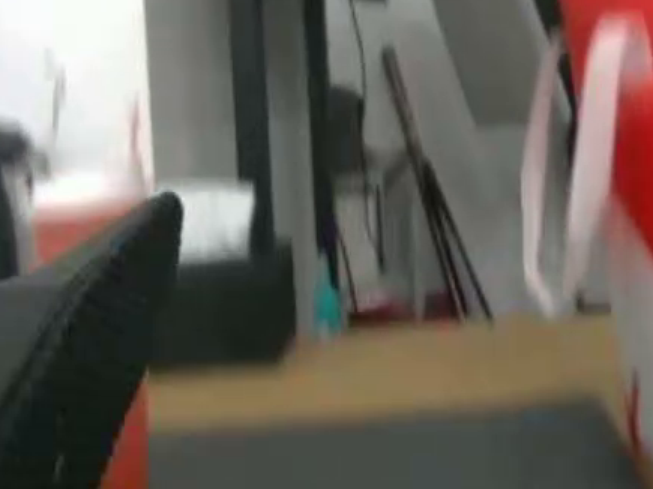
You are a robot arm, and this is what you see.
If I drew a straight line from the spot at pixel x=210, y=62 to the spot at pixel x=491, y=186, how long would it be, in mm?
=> 2516mm.
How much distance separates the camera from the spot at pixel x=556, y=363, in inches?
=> 29.7in.
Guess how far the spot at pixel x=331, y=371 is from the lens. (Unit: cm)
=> 82.3cm.
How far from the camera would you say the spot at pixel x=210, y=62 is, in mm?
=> 1133mm.
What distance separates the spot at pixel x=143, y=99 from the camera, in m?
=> 0.956m.
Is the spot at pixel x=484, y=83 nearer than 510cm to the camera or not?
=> Yep.
